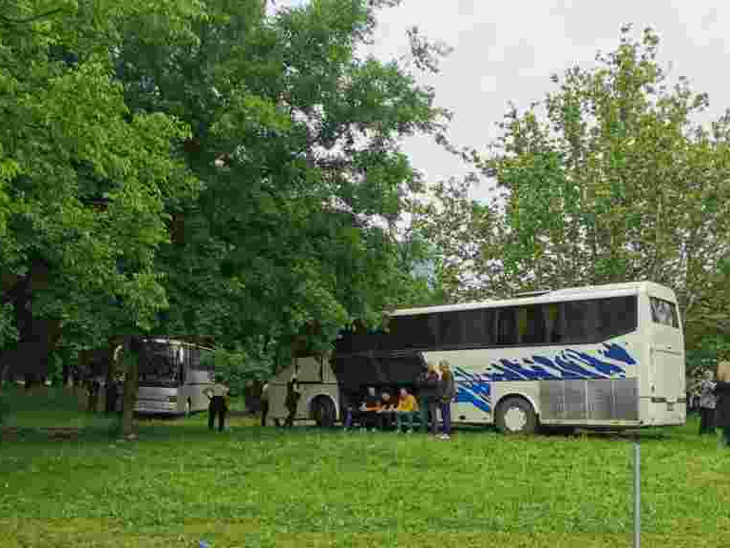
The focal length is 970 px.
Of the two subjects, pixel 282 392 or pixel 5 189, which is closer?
pixel 5 189

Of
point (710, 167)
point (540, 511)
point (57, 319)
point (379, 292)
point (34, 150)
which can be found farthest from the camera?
point (710, 167)

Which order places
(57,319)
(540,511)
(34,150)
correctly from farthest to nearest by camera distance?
(57,319), (34,150), (540,511)

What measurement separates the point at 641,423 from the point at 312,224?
28.9ft

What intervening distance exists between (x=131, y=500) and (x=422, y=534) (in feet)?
13.8

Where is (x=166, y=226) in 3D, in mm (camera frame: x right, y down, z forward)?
(-4341, -1031, 21299)

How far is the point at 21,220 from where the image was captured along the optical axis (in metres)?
16.0

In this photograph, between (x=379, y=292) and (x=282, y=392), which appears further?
(x=282, y=392)

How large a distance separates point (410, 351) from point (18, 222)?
1417cm

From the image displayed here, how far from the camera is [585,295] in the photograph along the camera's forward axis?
23611 mm

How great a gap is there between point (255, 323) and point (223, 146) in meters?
4.03

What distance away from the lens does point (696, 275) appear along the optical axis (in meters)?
30.6

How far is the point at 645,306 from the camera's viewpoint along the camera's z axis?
22435mm

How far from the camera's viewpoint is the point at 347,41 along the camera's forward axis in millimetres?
22229

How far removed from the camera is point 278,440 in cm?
2201

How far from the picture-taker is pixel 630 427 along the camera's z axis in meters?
22.8

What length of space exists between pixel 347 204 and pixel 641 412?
8311 millimetres

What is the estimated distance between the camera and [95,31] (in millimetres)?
13757

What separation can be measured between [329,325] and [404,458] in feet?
20.5

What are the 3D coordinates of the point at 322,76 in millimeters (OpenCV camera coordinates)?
(-943, -4404, 21645)

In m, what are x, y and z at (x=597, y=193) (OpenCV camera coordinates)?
(7.08, -2.45, 29.38)

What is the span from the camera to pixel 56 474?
1503cm
